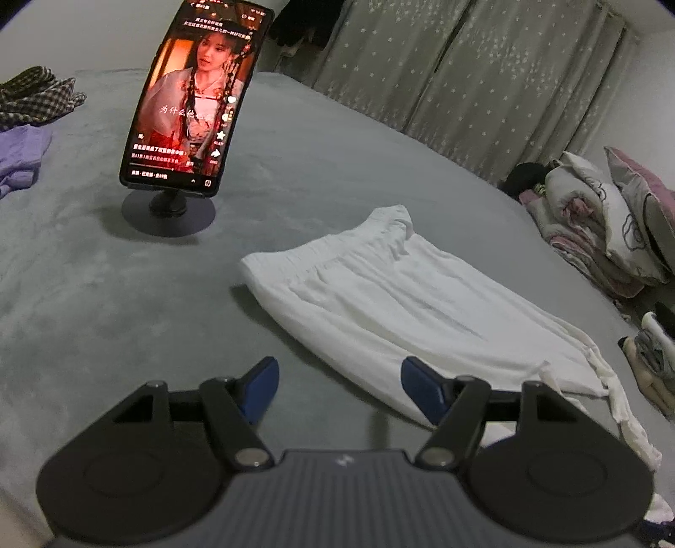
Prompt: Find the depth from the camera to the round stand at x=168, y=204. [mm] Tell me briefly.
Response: Approximately 223 mm.

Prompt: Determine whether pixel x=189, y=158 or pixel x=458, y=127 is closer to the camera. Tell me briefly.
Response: Should be pixel x=189, y=158.

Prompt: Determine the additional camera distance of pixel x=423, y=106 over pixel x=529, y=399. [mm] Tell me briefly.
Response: That's about 2016 mm.

